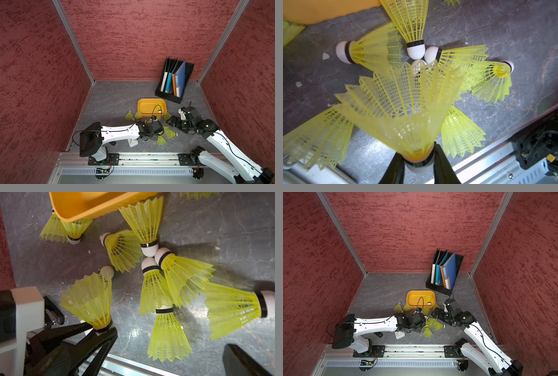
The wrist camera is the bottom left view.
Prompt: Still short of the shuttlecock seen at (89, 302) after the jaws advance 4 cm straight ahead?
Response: Yes.

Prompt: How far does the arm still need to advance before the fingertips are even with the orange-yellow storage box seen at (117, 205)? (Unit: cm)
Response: 17.5 cm.

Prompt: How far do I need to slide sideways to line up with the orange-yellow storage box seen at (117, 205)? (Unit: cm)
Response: 4.1 cm to the left.

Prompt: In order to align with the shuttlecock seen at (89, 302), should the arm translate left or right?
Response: Left.

